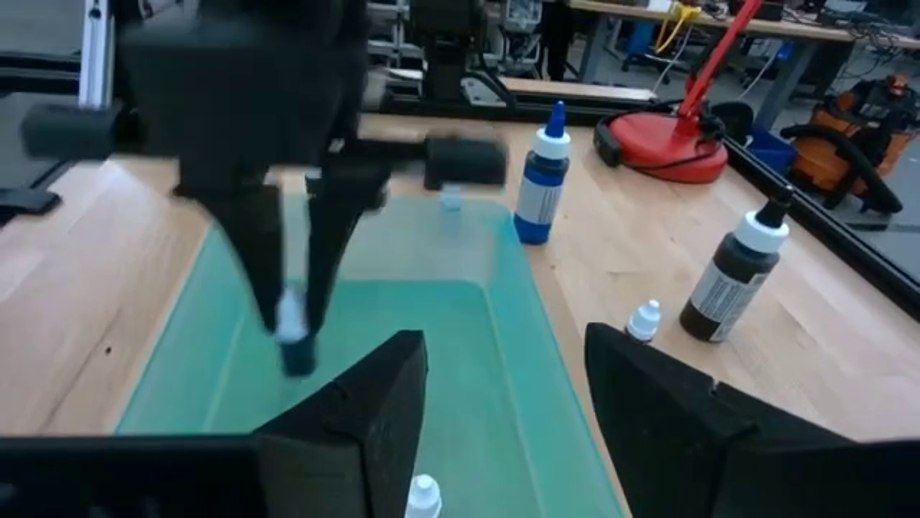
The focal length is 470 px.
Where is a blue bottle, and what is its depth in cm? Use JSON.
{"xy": [542, 182], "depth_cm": 36.1}
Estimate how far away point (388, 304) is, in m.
0.32
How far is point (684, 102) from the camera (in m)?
0.53
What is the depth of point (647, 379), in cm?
7.6
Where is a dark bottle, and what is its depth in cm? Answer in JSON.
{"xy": [733, 274], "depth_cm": 29.3}
